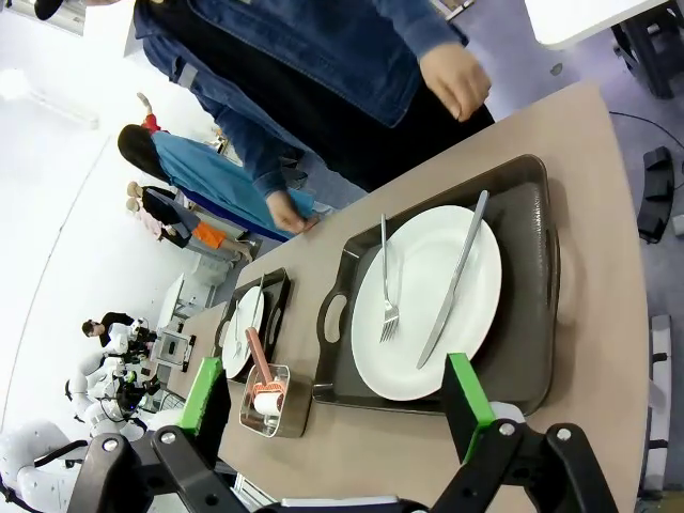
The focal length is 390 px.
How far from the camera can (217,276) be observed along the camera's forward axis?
5898 millimetres

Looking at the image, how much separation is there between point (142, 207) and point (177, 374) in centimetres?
357.9

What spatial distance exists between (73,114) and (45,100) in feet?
1.757

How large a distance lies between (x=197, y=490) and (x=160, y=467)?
2.1cm

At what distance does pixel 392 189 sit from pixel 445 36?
0.989ft

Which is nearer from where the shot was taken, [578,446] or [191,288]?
[578,446]

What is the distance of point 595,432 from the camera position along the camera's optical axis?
25.5cm

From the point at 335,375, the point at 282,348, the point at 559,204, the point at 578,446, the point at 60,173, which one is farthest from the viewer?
the point at 60,173

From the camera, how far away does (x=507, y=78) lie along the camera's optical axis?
5.842 feet

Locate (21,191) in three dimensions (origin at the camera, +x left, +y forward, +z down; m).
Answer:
(4.553, 4.089, -1.026)

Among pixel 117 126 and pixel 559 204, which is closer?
pixel 559 204

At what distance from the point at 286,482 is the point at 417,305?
38.7cm

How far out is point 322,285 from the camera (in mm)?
767

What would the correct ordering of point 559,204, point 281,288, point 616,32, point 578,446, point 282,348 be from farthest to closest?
point 616,32, point 281,288, point 282,348, point 559,204, point 578,446

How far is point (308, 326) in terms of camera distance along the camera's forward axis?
29.52 inches

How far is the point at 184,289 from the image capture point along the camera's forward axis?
5.527 m

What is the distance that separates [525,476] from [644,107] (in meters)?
1.595

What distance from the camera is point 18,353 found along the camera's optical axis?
3.669 metres

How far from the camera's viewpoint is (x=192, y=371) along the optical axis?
223.5 cm

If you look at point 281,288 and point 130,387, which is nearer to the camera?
point 281,288

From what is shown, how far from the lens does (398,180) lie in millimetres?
684

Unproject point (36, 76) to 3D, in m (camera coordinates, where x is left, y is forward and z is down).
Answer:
(4.231, 3.687, -2.596)

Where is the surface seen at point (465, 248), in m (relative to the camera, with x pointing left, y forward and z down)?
(-0.143, 0.438, -0.018)
